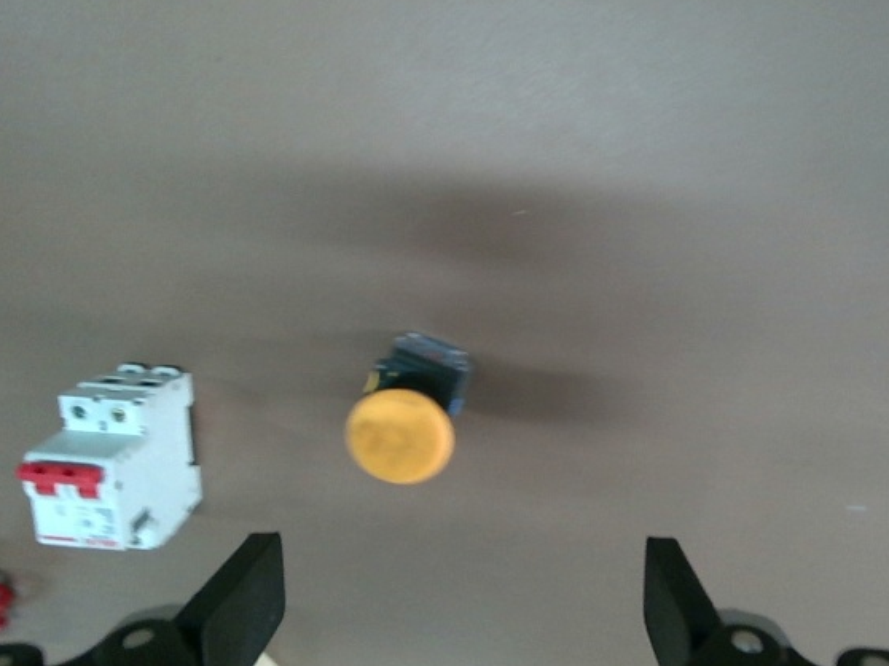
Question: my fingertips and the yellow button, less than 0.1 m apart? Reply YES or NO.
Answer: YES.

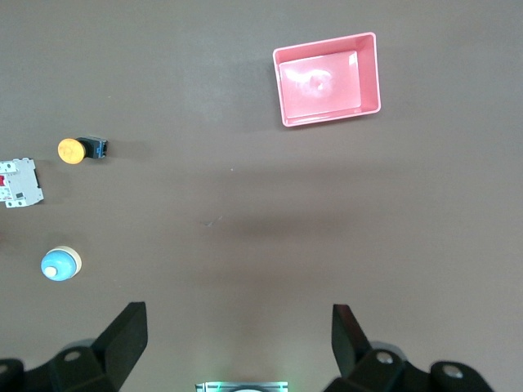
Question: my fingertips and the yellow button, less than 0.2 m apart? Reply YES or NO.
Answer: NO.

